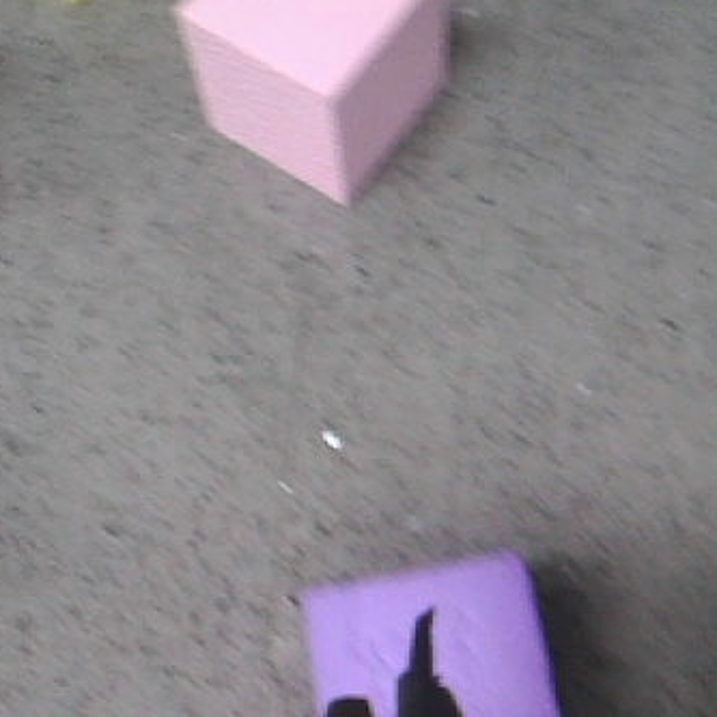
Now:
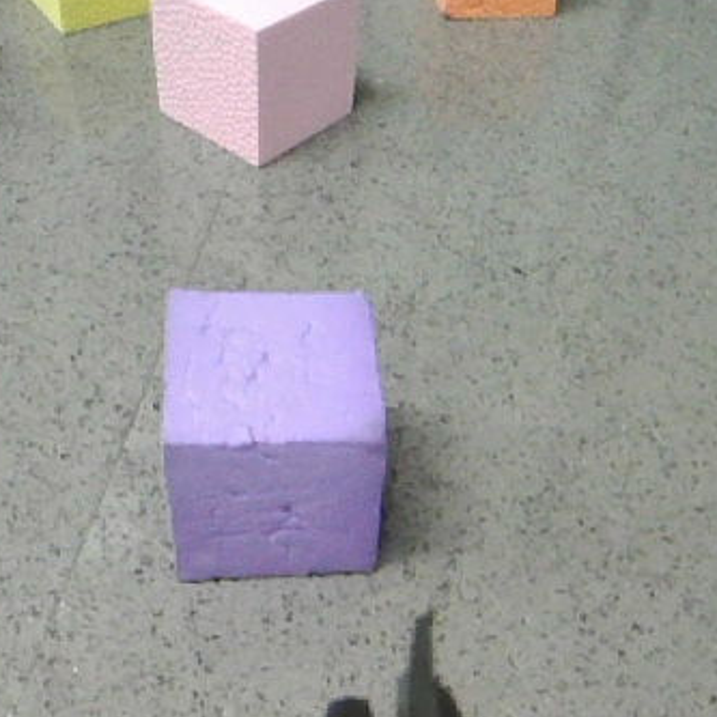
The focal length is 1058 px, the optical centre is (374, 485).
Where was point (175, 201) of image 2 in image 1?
[256, 278]
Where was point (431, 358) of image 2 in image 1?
[579, 480]
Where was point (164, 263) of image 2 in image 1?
[263, 385]
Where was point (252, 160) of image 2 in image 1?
[337, 199]
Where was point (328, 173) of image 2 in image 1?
[428, 198]
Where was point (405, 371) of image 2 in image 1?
[552, 505]
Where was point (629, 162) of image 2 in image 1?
out of view
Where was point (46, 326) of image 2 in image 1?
[155, 500]
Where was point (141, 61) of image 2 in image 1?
[172, 37]
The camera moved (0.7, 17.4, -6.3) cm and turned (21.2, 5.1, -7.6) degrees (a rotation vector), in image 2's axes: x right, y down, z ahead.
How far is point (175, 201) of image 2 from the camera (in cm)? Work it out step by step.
Match in image 1: (256, 278)
Lens distortion: small
Without the rotation = (256, 278) rotated by (-21.2, -5.1, 7.6) degrees = (162, 653)
Parallax in y = 653 - 201 = 452 px
Pixels from centre = 653 - 485 = 168 px
Depth = (focal length * move down - pixels from centre * move ahead) / parallax = (1058 * 17.4 - 168 * (-6.3)) / 452 = (18409.2 - (-1058.4)) / 452 = 19467.6 / 452 = 43.1 cm
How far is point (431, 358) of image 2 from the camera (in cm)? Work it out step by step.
Match in image 1: (579, 480)
Lens distortion: small
Without the rotation = (579, 480) rotated by (-21.2, -5.1, 7.6) degrees = (465, 909)
Parallax in y = 909 - 358 = 551 px
Pixels from centre = 909 - 485 = 424 px
Depth = (focal length * move down - pixels from centre * move ahead) / parallax = (1058 * 17.4 - 424 * (-6.3)) / 551 = (18409.2 - (-2671.2)) / 551 = 21080.4 / 551 = 38.3 cm
